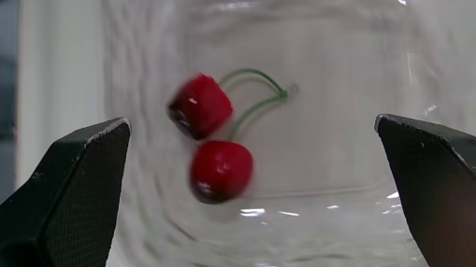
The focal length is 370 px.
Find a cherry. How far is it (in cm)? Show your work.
Position in the image: (223, 163)
Edge pixels: (190, 172), (252, 172)
Size in pixels = 252 - 190 = 62 px
Physical size ≈ 2.8 cm
Depth = focal length · physical size / size in pixels = 370 · 2.8 / 62 = 16.7 cm
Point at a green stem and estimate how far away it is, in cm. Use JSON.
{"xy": [235, 74], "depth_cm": 18.5}
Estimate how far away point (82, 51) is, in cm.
18.9
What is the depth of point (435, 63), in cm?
17.9
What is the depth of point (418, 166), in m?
0.081
